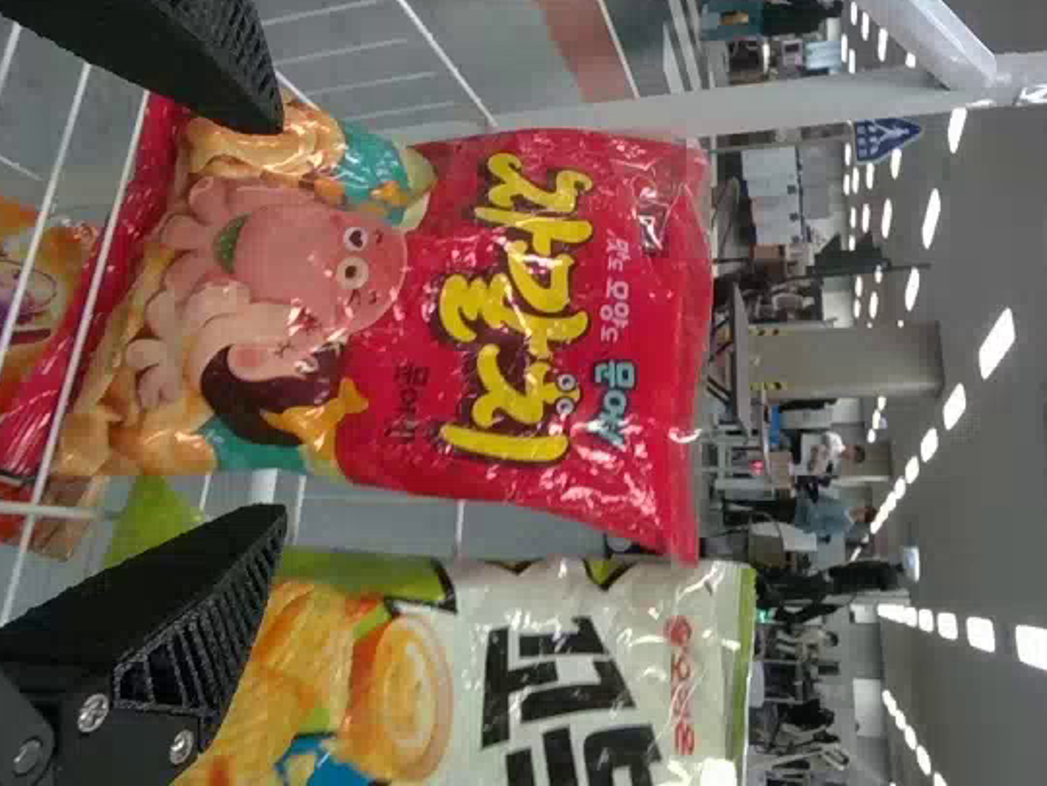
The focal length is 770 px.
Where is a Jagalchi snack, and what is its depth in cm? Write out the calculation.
Location: (468, 319)
Edges: (117, 276), (700, 353)
Apparent span = sqrt((700 - 117)^2 + (353 - 276)^2) = 588 px
Physical span ≈ 21.6 cm
Depth = focal length * physical span / apparent span = 770 * 21.6 / 588 = 28.3 cm
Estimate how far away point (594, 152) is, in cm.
31.9
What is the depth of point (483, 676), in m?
0.238
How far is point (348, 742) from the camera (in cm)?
22.2
